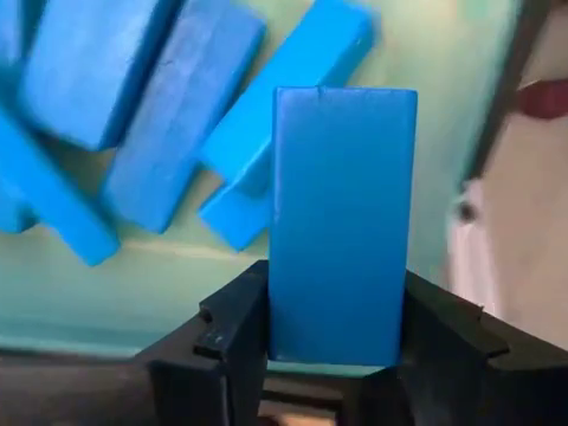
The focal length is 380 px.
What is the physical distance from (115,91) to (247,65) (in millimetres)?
47

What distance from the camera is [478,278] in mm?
177

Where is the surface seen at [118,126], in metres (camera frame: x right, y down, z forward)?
(-0.059, -0.031, 0.137)

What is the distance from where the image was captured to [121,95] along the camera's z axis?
13.0 cm

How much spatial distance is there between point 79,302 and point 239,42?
0.132 meters

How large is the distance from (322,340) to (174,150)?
0.093 meters

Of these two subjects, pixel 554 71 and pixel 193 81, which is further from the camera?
pixel 554 71

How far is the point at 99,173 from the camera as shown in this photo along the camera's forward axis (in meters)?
0.157

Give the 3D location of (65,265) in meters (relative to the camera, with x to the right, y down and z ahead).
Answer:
(-0.096, 0.023, 0.168)

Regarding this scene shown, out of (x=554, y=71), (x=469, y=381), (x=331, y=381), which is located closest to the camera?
(x=469, y=381)

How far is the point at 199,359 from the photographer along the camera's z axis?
5.8 centimetres

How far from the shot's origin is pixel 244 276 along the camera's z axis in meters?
0.095

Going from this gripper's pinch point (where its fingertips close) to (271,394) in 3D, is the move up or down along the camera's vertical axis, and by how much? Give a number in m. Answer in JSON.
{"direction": "down", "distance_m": 0.067}

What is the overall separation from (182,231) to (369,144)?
112 mm

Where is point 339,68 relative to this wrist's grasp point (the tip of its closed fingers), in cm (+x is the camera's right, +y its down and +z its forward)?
(0.9, -7.3, 3.2)

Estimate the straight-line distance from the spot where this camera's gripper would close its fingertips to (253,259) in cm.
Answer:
7.2

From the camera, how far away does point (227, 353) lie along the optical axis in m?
0.061

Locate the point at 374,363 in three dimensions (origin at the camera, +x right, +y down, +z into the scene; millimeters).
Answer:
(21, 34, 86)

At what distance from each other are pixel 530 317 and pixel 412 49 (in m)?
1.349

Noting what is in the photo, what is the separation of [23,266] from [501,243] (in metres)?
1.223

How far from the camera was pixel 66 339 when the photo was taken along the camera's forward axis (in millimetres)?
178

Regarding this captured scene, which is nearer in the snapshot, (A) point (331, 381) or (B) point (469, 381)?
(B) point (469, 381)

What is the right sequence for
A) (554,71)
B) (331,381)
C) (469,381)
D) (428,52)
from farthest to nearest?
(554,71), (331,381), (428,52), (469,381)

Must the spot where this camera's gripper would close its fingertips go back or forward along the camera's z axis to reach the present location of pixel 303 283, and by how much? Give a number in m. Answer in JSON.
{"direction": "back", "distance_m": 0.024}

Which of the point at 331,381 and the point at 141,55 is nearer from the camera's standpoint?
the point at 141,55

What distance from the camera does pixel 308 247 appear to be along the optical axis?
84 millimetres

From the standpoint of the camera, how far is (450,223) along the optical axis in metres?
0.177
